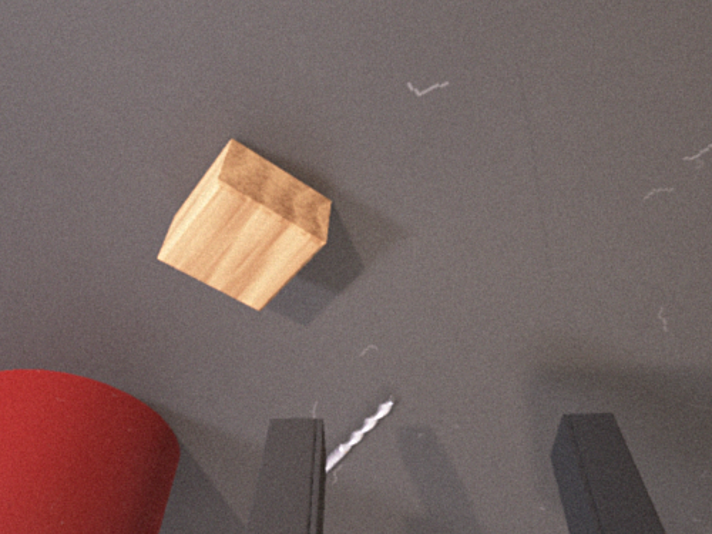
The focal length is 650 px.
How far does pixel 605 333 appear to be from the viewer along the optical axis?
0.179m

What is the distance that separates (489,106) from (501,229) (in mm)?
34

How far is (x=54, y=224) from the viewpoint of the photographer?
0.161m

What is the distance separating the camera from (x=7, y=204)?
0.515 ft

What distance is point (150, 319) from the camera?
18.2 centimetres

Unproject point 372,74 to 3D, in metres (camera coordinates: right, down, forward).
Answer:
(0.003, -0.039, 0.131)

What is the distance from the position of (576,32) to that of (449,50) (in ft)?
0.081

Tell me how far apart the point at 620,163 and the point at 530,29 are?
3.9cm

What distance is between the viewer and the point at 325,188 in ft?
0.492

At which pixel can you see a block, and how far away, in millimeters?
(247, 228), 137 millimeters

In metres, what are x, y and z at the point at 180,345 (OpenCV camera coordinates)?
(-0.050, 0.022, 0.188)

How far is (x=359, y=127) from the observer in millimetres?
139

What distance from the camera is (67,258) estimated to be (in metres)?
0.168

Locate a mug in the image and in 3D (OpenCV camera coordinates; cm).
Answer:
(47, 494), at (-8.0, 5.9, 17.3)

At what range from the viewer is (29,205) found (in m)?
0.157
